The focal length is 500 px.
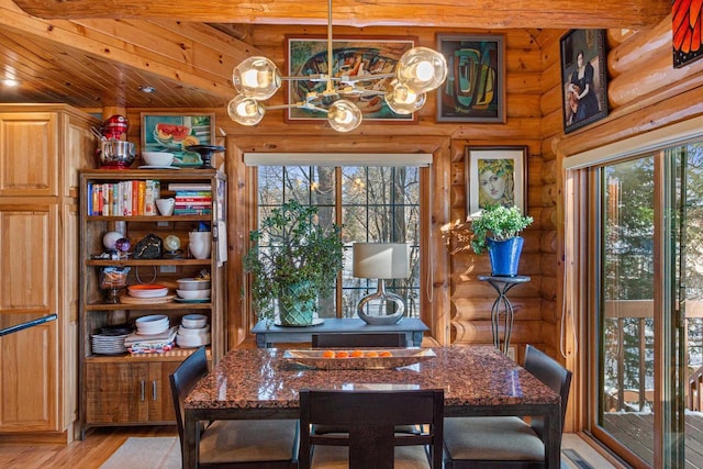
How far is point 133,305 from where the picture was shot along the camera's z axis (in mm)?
3477

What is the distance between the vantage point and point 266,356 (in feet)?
8.26

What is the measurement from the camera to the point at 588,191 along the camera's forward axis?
11.1 ft

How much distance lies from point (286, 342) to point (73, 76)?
2.15 m

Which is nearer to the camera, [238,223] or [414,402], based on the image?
[414,402]

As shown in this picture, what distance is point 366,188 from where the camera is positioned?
4035mm

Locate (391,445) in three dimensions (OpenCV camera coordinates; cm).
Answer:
(14, 71, 169)

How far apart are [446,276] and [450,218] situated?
45 centimetres

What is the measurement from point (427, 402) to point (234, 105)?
140cm

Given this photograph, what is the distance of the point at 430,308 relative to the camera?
13.0 ft

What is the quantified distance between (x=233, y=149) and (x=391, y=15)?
1.83 metres

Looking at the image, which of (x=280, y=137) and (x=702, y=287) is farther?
(x=280, y=137)

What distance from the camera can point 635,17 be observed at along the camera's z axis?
237 centimetres

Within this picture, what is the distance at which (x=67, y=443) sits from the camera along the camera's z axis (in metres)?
3.35

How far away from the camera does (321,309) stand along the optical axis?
406 cm

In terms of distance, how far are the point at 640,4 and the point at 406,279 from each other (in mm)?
2414

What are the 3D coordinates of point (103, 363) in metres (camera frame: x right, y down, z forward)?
(-1.69, 0.88, 3.42)

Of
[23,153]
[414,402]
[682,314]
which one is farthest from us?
[23,153]

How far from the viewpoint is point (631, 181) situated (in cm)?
298

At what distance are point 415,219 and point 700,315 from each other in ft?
6.80

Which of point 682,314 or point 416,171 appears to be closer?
point 682,314

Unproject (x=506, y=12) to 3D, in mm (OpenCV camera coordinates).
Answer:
(736, -1051, 2369)

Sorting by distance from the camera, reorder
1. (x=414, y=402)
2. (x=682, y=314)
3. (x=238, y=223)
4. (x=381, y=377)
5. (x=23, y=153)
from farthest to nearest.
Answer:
1. (x=238, y=223)
2. (x=23, y=153)
3. (x=682, y=314)
4. (x=381, y=377)
5. (x=414, y=402)
